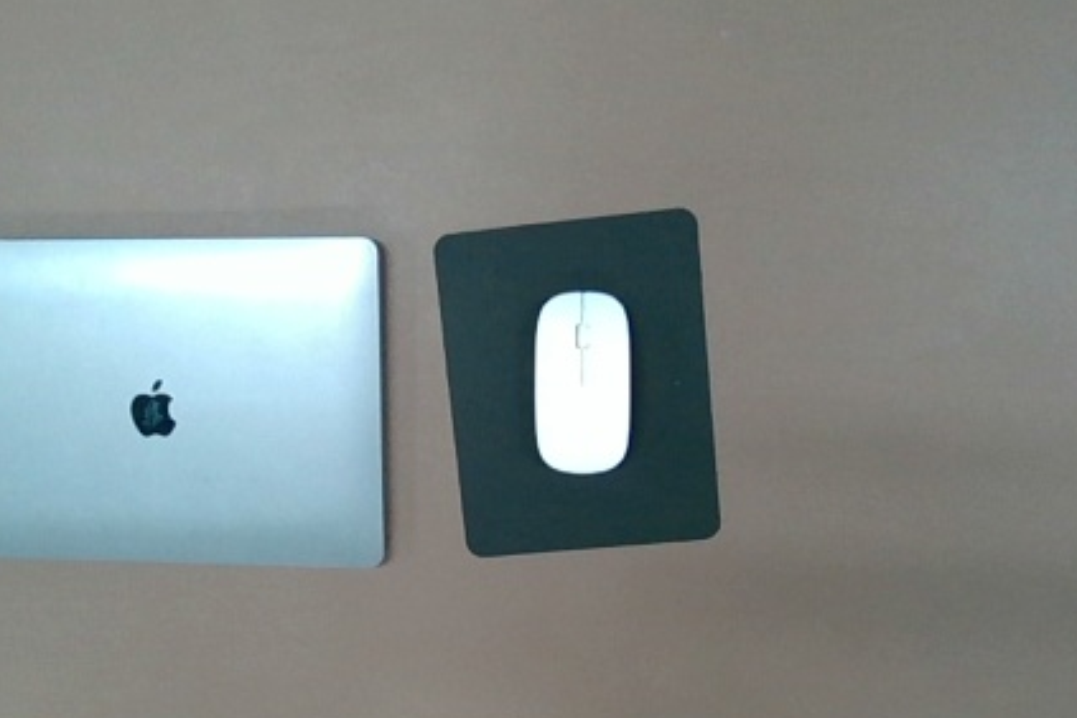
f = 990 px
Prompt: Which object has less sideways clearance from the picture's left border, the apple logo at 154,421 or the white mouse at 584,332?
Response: the apple logo

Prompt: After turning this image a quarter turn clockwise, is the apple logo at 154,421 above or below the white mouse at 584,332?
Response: above

